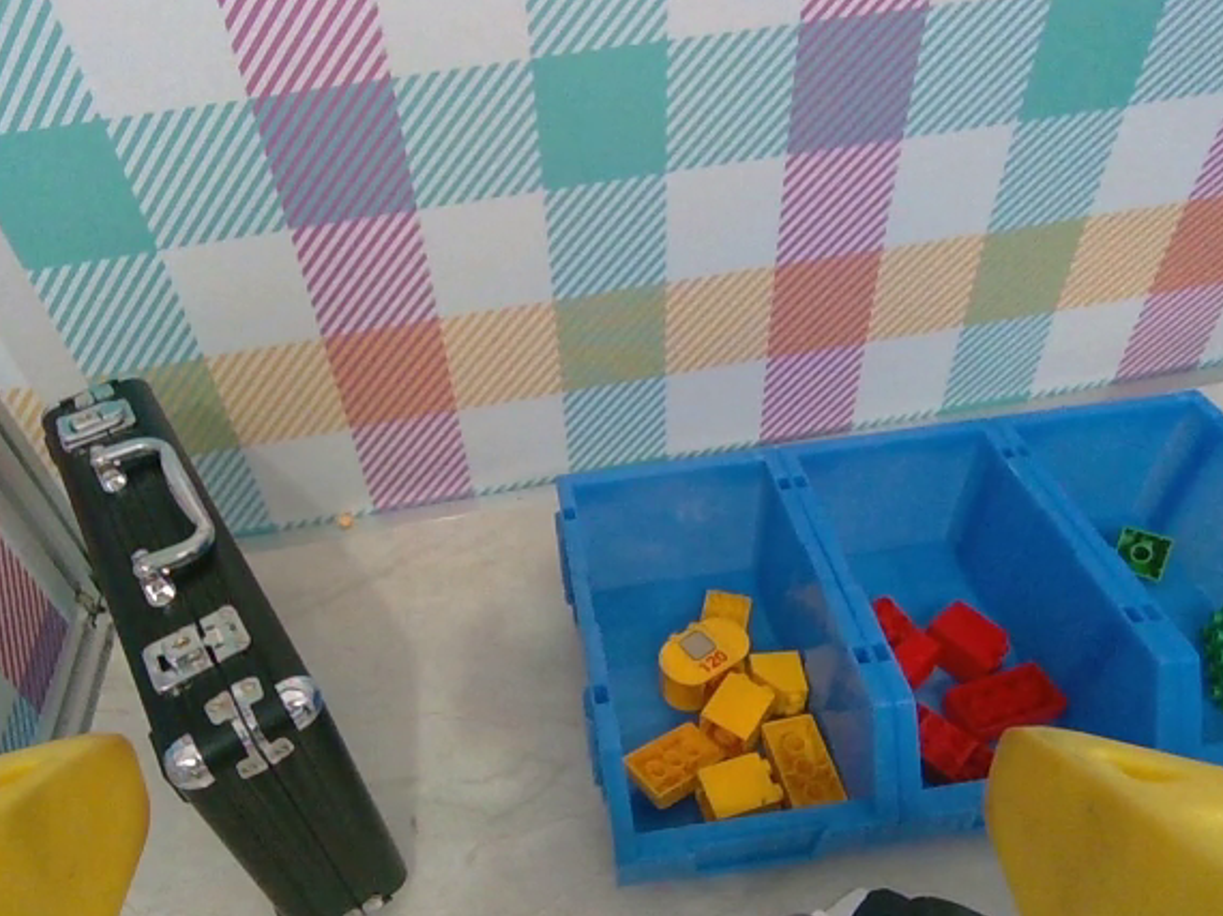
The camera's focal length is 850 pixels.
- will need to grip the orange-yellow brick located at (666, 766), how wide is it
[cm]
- It measures about 3.5 centimetres.
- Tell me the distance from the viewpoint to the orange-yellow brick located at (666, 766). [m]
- Approximately 0.502 metres.
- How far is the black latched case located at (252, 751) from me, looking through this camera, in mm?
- The black latched case located at (252, 751) sits about 335 millimetres away.
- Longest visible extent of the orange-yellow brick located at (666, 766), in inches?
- That's around 2.0 inches.
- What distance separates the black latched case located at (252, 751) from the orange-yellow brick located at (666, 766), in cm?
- My estimate is 25.9 centimetres.
